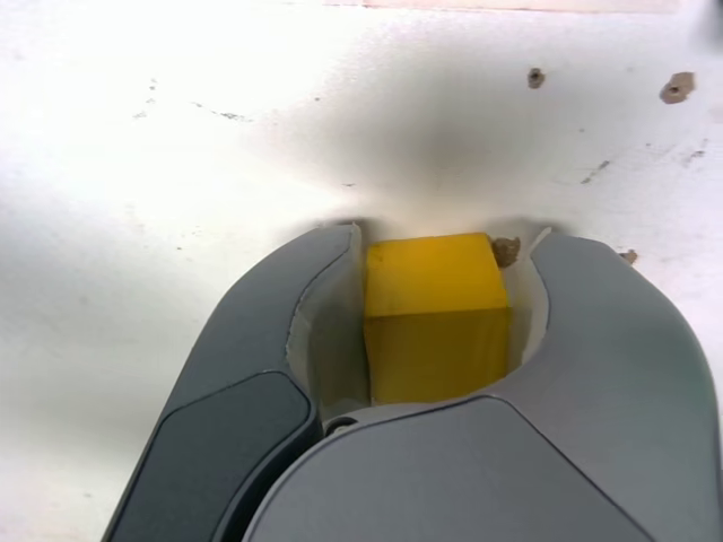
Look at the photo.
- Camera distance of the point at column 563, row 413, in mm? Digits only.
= 60
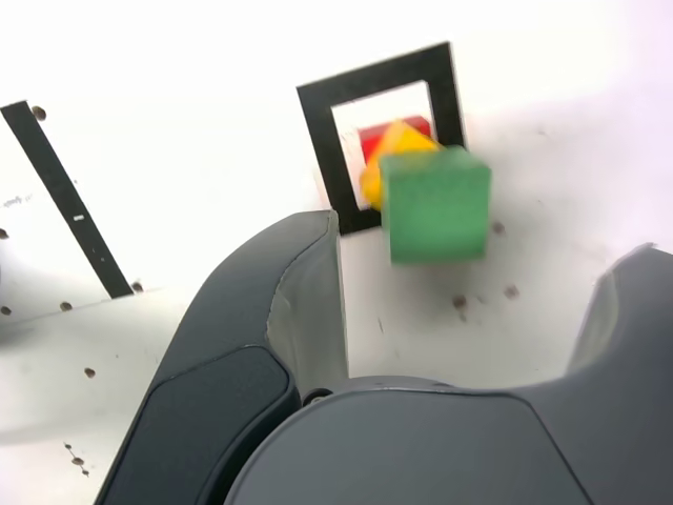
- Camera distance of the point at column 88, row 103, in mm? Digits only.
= 265
